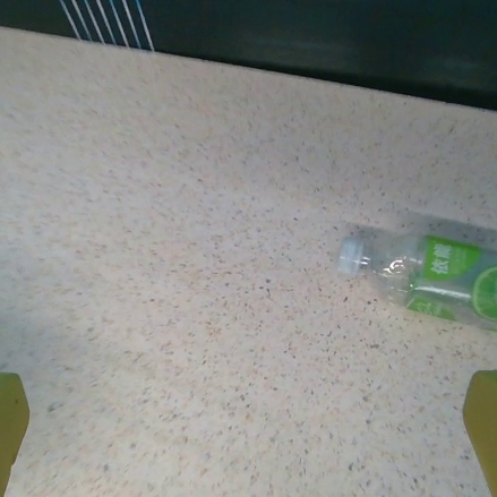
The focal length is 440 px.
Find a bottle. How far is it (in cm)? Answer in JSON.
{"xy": [447, 279], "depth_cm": 34.0}
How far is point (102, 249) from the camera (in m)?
0.45
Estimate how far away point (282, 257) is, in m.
0.42
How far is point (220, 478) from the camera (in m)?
0.34
